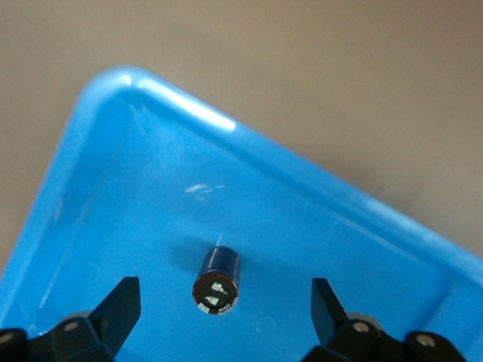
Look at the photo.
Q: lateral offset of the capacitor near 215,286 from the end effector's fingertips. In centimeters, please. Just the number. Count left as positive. 0.8
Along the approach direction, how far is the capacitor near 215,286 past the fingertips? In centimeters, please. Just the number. 2.5
